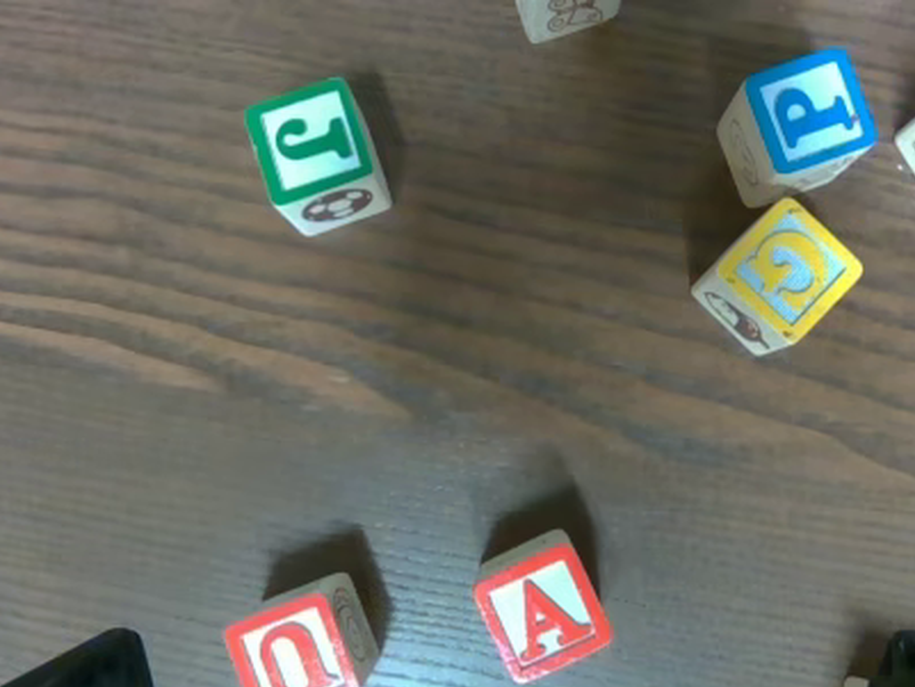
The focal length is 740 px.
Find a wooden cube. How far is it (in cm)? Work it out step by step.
Location: (304, 647)
Endpoints: (238, 679), (367, 627)
Apparent span = sqrt((367 - 238)^2 + (679 - 627)^2) = 139 px
Physical span: about 3.7 cm
Distance = focal length * physical span / apparent span = 740 * 3.7 / 139 = 19.7 cm
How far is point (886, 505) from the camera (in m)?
0.23
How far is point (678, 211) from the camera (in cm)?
23.1
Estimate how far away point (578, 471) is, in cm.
22.9
